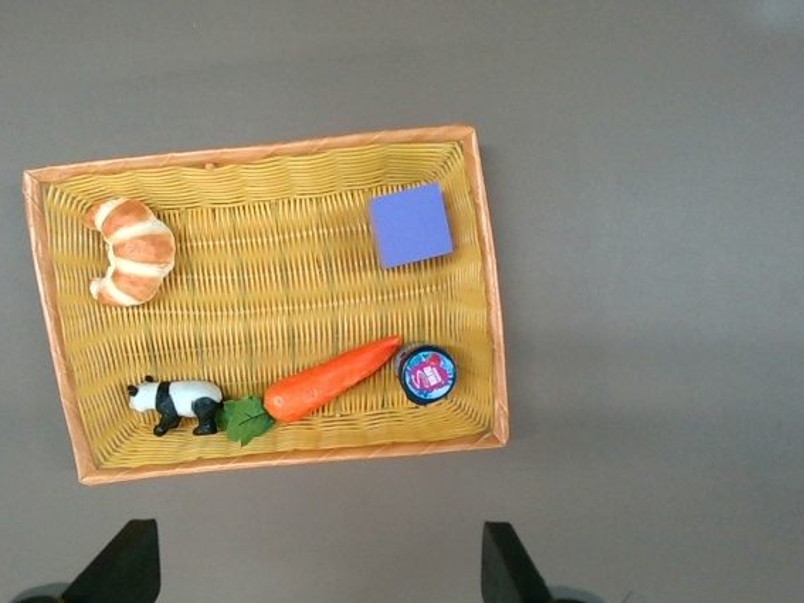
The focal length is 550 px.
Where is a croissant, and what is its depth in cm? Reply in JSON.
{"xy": [141, 240], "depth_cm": 48.6}
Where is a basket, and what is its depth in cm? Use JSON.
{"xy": [275, 287], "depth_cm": 53.8}
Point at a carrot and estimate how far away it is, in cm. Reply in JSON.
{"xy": [291, 397], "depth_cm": 51.2}
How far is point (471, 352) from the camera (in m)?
0.514
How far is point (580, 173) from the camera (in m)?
0.529
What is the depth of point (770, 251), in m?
0.535
